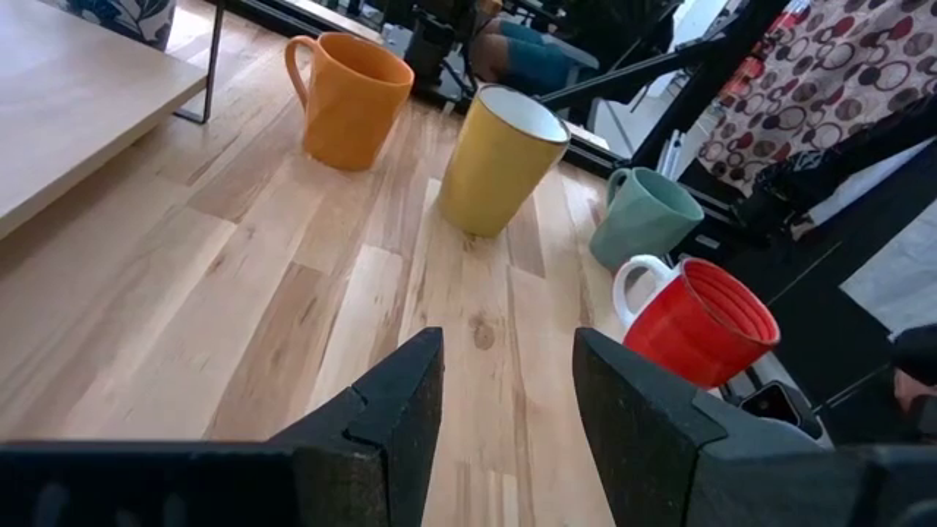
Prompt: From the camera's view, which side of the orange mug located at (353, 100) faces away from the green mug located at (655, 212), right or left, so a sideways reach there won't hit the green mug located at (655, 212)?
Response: left

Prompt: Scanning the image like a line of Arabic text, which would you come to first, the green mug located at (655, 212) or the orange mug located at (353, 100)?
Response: the green mug

